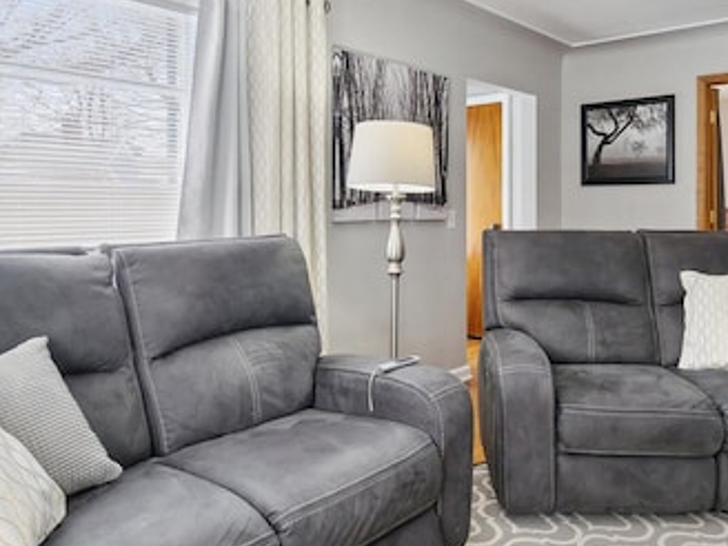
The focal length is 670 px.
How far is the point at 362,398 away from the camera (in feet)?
7.15

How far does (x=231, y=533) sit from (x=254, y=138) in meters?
1.85

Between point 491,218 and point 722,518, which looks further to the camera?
point 491,218

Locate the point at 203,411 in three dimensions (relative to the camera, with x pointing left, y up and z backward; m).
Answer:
(0.46, -0.40, -2.03)

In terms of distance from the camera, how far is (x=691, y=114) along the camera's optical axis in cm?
456

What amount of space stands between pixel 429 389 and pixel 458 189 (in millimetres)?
2341

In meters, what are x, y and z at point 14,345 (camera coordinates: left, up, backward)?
(0.87, -0.17, -1.76)

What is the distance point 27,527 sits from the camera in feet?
4.28

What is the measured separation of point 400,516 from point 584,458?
906mm

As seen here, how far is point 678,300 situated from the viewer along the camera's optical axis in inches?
114

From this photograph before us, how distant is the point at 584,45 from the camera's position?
4.93 meters

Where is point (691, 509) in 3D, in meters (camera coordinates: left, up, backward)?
(-1.19, -0.85, -2.40)

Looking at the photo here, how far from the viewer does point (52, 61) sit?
240 centimetres

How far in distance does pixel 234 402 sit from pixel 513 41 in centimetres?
353

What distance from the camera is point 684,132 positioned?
181 inches

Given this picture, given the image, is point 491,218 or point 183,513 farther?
point 491,218

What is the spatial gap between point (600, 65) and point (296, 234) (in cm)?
320

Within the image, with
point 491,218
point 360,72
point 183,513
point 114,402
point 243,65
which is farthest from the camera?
point 491,218

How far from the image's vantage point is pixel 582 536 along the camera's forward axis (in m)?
2.33

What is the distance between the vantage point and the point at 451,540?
6.83 ft

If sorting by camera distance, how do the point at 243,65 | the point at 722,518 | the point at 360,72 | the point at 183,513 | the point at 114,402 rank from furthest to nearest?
the point at 360,72, the point at 243,65, the point at 722,518, the point at 114,402, the point at 183,513

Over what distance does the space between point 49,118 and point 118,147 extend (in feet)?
0.90

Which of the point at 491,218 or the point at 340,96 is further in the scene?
the point at 491,218
